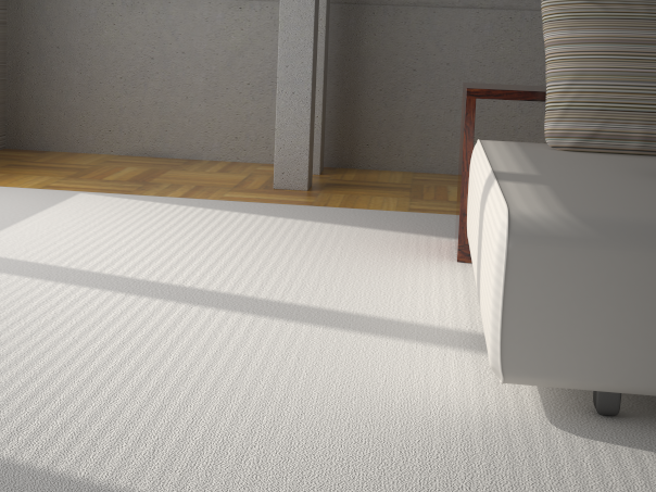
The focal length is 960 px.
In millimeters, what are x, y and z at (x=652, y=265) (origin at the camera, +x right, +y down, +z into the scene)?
(766, 43, 2317)

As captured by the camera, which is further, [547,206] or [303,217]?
[303,217]

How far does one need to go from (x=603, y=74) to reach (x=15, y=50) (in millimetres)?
4362

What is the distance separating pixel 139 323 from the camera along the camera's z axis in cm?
305

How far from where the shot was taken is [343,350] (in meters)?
2.89

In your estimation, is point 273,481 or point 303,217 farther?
point 303,217

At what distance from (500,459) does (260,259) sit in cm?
184

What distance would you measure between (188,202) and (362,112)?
1.74 m

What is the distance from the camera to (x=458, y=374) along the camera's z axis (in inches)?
108

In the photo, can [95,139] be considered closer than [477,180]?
No

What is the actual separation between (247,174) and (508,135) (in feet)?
5.64

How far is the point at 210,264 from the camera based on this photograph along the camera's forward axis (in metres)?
3.79

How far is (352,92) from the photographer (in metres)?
6.27

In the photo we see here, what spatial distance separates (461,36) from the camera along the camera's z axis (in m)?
6.11

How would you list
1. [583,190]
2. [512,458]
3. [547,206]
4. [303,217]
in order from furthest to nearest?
1. [303,217]
2. [583,190]
3. [547,206]
4. [512,458]

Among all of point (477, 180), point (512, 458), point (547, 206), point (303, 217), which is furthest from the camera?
point (303, 217)

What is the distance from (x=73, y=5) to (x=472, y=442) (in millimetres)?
4965

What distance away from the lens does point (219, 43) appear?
20.6ft

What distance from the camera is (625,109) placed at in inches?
137

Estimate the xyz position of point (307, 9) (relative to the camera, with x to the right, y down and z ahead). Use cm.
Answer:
(-11, -131, 524)

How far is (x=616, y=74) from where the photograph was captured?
11.5ft

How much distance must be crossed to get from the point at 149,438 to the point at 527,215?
1033 millimetres

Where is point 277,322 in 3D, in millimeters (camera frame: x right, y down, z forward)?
(-162, 239, 3126)
